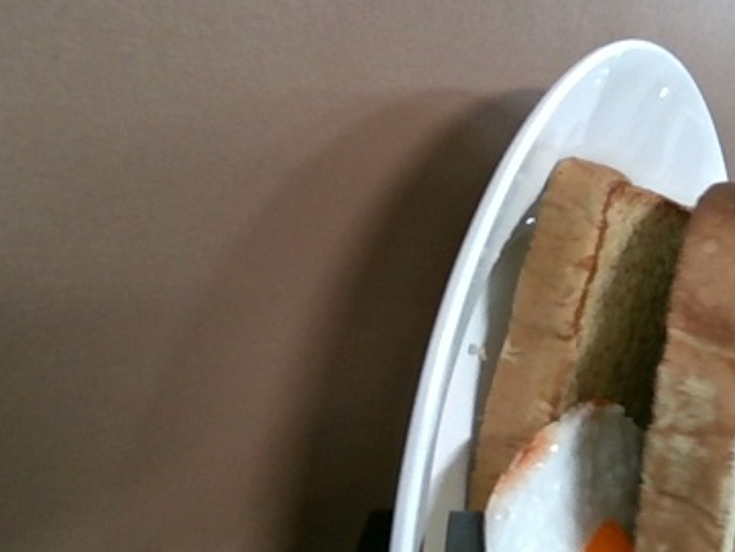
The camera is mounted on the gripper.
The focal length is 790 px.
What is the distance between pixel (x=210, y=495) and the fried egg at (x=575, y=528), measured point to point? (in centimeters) 8.7 centimeters
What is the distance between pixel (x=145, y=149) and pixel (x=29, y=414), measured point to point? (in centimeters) 4.1 centimeters
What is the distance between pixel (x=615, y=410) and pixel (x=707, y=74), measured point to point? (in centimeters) 22.4 centimeters
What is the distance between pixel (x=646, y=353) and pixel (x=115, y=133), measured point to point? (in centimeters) 15.2 centimeters
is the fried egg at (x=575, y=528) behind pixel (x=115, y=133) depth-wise yep
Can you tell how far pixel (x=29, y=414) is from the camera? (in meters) 0.113 meters
